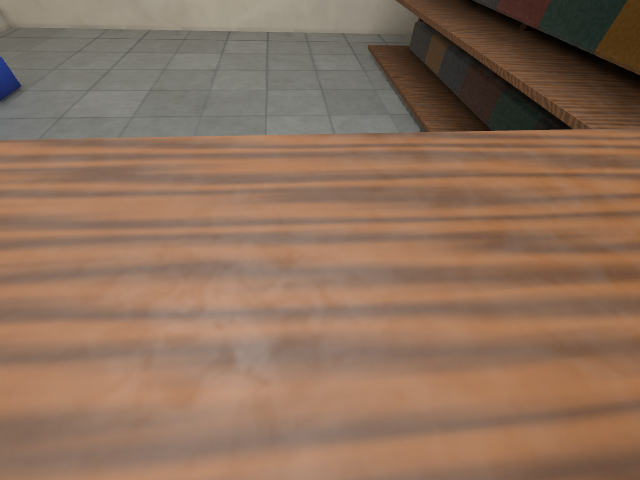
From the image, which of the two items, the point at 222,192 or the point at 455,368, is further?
the point at 222,192

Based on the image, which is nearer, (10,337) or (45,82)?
(10,337)

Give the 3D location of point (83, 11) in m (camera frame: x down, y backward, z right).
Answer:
(-2.768, -3.503, -2.864)

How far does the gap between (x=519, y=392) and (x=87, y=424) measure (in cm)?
27.2

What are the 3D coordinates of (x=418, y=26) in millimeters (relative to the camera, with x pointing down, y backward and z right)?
(-2251, -3049, 1038)

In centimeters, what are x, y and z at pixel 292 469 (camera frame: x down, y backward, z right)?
(12.8, -16.1, -1.5)

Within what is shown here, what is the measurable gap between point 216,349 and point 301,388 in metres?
0.066

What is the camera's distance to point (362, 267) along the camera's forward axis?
0.256 meters

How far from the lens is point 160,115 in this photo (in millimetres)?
2220

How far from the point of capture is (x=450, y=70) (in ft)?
8.255

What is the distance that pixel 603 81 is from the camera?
4.192 ft

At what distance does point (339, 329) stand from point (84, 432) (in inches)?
6.52

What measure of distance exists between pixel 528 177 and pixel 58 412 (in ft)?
1.606

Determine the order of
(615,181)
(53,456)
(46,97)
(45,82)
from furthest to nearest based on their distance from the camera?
(45,82)
(46,97)
(615,181)
(53,456)

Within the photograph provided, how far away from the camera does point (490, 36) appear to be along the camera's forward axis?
5.612 feet

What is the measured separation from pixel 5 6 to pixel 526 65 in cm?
543.8

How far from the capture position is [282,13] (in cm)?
373.0

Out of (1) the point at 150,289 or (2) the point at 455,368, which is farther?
(1) the point at 150,289

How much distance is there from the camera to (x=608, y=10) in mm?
1291

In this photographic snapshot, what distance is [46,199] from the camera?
0.975ft

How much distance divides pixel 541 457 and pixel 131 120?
2.703 metres

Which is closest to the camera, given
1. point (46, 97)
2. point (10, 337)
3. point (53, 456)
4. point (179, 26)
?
point (53, 456)

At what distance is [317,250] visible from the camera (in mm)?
267
